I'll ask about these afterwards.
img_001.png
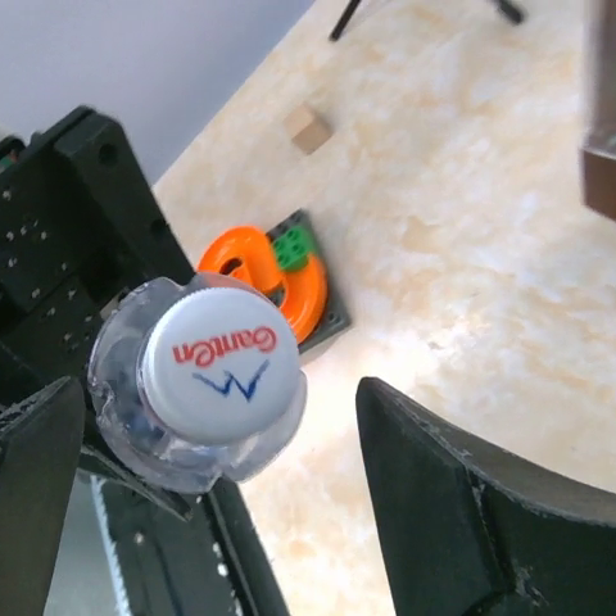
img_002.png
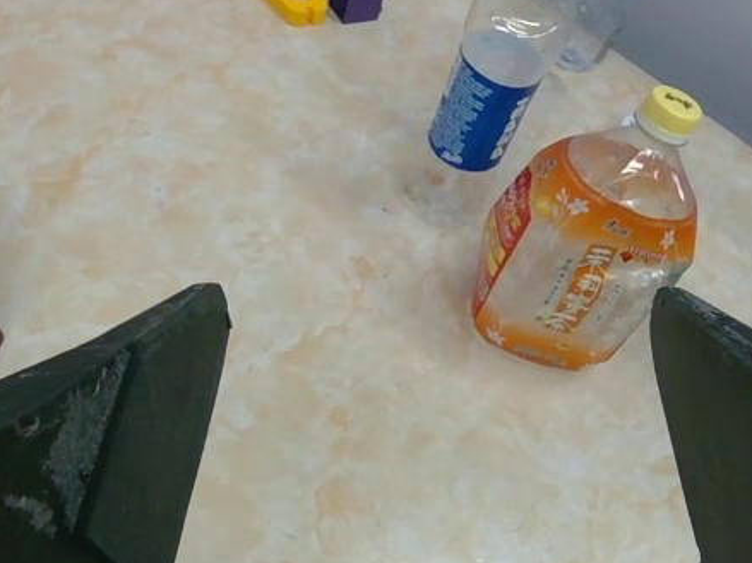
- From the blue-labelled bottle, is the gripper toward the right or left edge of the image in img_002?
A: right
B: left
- B: left
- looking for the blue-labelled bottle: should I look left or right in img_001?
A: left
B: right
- A: left
